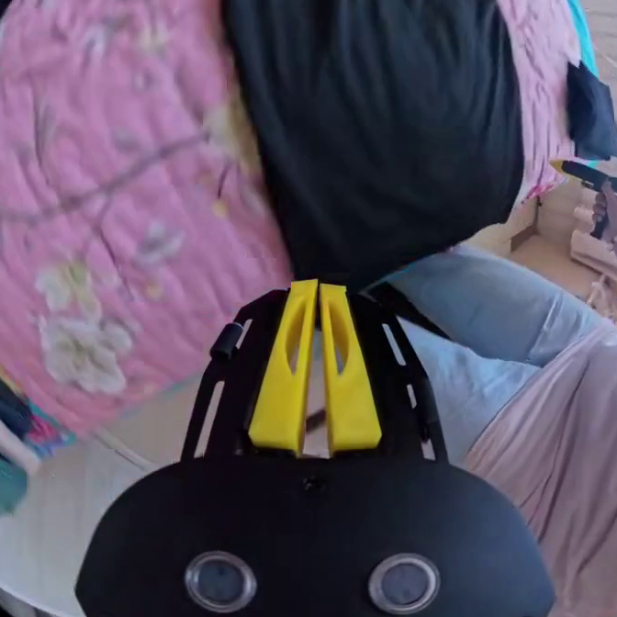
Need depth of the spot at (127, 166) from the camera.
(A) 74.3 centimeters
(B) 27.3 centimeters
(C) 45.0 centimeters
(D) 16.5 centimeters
(D)
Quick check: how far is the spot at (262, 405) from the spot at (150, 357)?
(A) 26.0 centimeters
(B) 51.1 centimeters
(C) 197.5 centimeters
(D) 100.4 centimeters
(A)
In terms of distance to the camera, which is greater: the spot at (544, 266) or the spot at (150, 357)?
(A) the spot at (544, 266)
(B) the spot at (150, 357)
(A)
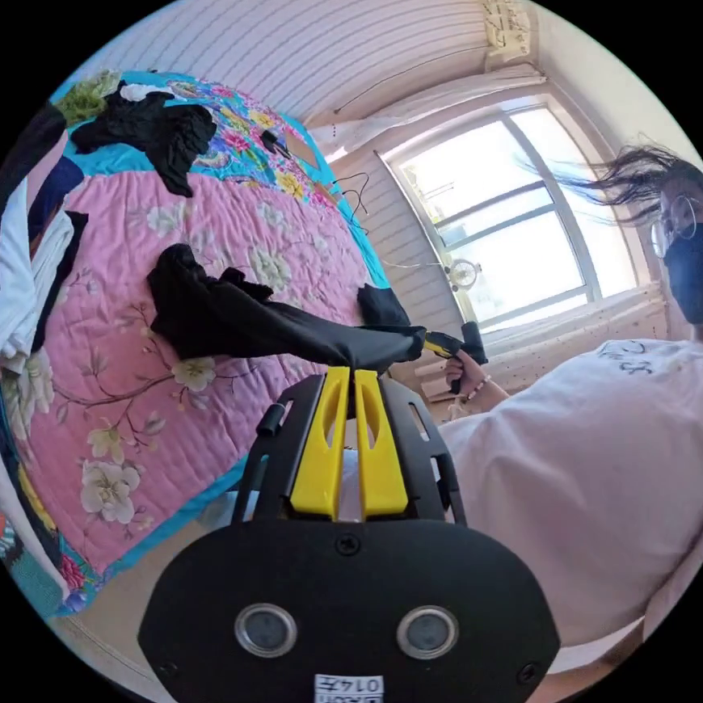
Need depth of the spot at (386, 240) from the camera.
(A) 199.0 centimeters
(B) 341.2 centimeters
(A)
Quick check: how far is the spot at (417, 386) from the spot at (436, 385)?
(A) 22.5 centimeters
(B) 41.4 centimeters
(A)
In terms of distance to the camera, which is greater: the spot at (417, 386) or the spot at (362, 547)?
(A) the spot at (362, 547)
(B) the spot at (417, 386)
(B)
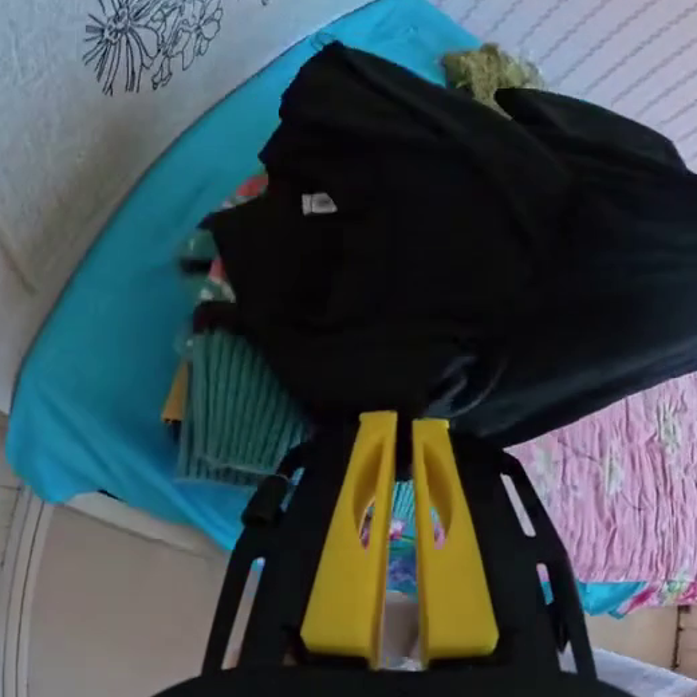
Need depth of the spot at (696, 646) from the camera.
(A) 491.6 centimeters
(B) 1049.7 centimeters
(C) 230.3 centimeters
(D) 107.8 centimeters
(D)
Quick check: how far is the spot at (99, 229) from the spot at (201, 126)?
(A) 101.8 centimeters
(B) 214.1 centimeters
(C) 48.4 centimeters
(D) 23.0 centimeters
(D)
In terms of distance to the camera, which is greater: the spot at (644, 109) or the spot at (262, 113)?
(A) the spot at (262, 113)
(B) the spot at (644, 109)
(B)
